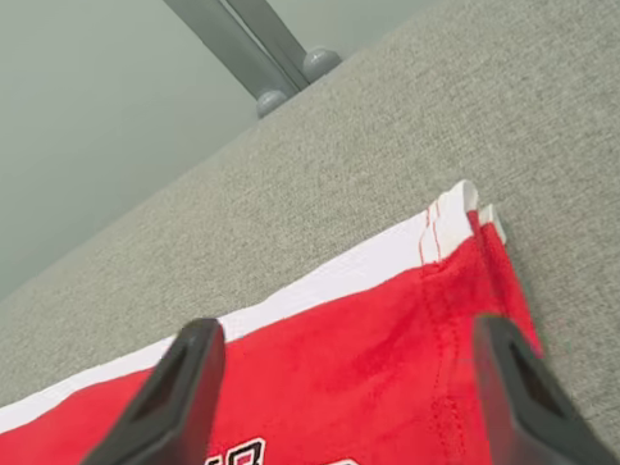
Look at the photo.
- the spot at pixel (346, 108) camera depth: 0.294 m.
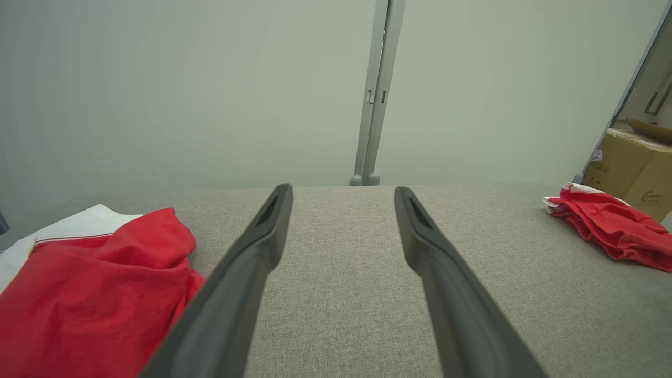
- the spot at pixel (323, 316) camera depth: 0.221 m.
